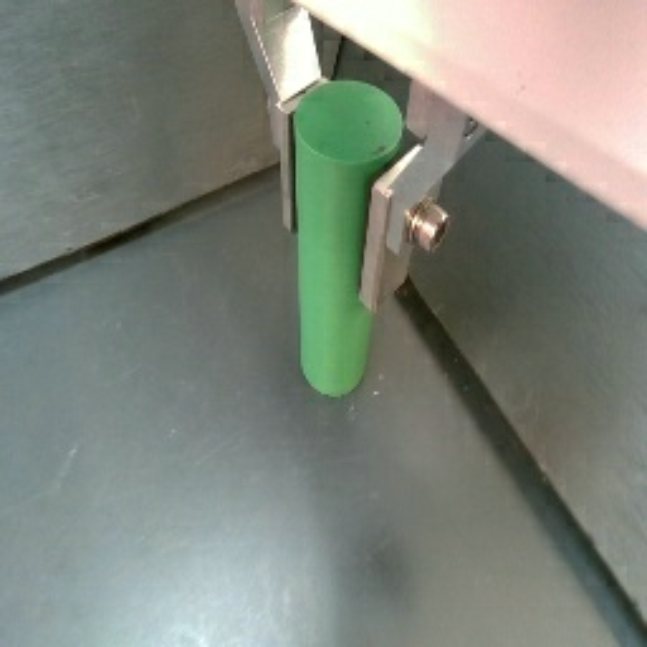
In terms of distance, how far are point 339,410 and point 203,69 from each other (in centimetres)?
16.9

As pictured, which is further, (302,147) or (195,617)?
(195,617)

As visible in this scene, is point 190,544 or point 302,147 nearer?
point 302,147

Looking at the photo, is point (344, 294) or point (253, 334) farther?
point (253, 334)

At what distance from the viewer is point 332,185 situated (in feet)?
0.396

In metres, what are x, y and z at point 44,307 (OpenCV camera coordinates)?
(-0.147, -0.008, 0.212)

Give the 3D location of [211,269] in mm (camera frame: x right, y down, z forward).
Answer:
(-60, -24, 225)

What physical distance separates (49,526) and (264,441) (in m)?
0.091

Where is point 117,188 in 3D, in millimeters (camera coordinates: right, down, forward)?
(-113, -59, 224)

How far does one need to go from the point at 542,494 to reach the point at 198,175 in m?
0.220

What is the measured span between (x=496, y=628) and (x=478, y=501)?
36 mm

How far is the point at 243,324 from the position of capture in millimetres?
208

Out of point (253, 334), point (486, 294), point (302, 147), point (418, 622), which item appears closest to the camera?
point (302, 147)

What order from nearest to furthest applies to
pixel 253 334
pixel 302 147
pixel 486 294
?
pixel 302 147, pixel 486 294, pixel 253 334

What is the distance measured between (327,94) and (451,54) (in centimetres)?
6.5

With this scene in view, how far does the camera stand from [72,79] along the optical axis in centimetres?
21.0

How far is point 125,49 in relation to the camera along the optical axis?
21.6cm

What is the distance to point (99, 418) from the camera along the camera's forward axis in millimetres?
184

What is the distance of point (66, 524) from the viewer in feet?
0.532

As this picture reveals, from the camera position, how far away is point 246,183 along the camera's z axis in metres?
0.258

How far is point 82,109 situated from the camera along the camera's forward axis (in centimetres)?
21.3

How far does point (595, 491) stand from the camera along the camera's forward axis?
15.0 centimetres
